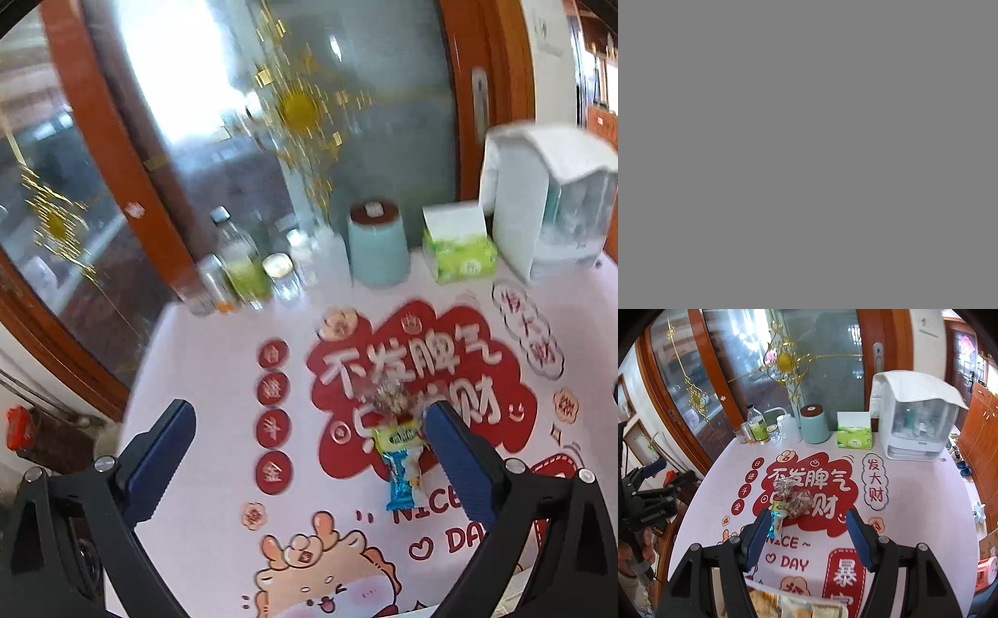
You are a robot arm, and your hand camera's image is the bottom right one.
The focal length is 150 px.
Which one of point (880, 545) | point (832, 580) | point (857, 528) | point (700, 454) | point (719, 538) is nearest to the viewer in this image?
point (880, 545)

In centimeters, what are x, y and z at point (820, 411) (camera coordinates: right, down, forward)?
(4.2, -21.9, 48.9)

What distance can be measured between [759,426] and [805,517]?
1.399ft

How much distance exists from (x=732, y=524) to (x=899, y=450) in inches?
23.62

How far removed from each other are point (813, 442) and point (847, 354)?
0.371m

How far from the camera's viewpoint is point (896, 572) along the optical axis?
0.159 feet

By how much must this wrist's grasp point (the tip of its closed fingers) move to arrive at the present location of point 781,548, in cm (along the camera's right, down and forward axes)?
(-7.1, 16.1, 20.9)

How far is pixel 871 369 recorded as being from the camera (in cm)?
38.6

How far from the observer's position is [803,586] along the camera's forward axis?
0.865ft

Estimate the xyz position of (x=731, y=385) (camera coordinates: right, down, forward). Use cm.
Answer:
(-36.5, -41.1, 52.1)

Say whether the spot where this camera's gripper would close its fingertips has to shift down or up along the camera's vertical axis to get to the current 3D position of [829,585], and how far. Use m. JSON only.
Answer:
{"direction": "down", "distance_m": 0.222}

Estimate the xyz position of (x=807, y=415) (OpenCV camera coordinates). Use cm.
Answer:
(-0.5, -20.1, 49.2)

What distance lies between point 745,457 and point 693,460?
0.919 metres

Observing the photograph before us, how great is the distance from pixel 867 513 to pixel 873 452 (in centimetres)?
23.4

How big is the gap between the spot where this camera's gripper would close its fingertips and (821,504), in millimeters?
280

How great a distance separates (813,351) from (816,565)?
2.162 feet

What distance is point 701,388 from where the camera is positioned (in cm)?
55.7

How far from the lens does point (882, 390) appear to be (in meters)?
0.365

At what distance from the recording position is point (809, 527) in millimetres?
364

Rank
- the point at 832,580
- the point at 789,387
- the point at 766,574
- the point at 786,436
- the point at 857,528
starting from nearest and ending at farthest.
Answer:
1. the point at 857,528
2. the point at 832,580
3. the point at 766,574
4. the point at 789,387
5. the point at 786,436

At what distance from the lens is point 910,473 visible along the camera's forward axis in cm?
39.8

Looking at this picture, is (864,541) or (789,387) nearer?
(864,541)

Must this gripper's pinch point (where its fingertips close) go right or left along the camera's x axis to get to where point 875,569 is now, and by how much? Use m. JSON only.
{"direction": "right", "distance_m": 0.036}

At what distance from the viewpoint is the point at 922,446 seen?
34.7cm

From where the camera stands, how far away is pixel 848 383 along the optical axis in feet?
1.530

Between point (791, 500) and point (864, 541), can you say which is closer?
point (864, 541)

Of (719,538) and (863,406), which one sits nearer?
(719,538)
